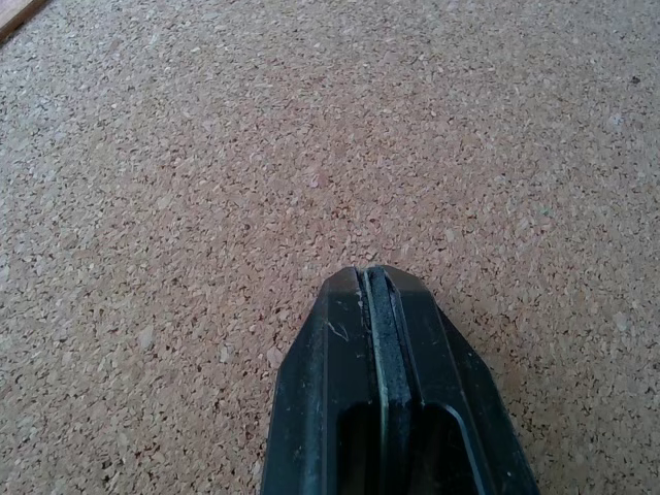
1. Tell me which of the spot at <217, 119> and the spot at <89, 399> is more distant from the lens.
The spot at <217, 119>.
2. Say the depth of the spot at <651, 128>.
0.13 m.
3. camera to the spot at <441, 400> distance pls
0.06 m.
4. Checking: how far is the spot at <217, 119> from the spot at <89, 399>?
0.09 m.
